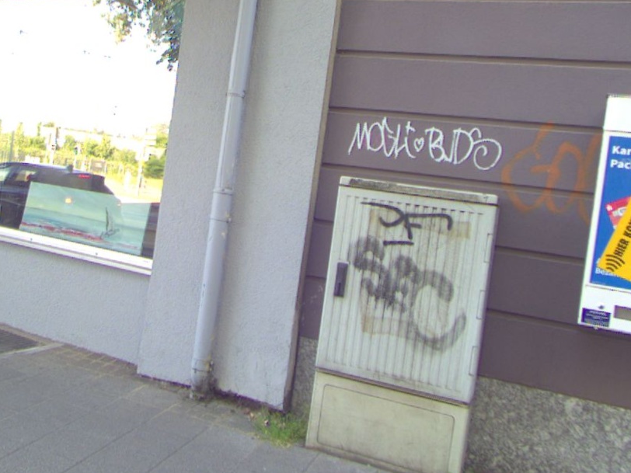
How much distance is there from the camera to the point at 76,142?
9.85 meters

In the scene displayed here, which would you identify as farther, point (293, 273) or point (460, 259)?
point (293, 273)

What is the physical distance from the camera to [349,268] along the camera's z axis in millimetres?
4028

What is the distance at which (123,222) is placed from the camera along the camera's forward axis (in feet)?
17.6

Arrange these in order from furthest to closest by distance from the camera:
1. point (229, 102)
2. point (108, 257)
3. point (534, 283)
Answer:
point (108, 257), point (229, 102), point (534, 283)

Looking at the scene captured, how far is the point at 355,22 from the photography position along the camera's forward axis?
14.4 feet

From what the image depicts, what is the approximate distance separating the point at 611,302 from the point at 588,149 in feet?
2.46

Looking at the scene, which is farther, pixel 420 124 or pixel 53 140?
pixel 53 140

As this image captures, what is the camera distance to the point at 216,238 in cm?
450

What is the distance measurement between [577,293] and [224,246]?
1826 millimetres

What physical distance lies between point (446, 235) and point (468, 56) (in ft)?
3.16

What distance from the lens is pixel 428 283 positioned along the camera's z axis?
398 cm

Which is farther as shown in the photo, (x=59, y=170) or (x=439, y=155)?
(x=59, y=170)

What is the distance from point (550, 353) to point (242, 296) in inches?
63.5

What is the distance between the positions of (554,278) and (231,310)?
1.71 m

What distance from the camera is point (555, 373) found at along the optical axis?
415 centimetres

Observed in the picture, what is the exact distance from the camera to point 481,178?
4.23m

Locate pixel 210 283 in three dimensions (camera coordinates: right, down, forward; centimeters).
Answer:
(-62, 27, 450)

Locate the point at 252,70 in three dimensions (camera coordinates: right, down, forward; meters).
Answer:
(-0.38, -0.96, 4.57)

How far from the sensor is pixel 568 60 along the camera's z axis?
4.14 m

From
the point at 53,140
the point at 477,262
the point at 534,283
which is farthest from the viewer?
the point at 53,140

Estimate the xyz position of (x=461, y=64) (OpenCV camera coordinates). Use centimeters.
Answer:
(74, -88, 426)

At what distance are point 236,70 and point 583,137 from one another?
72.3 inches
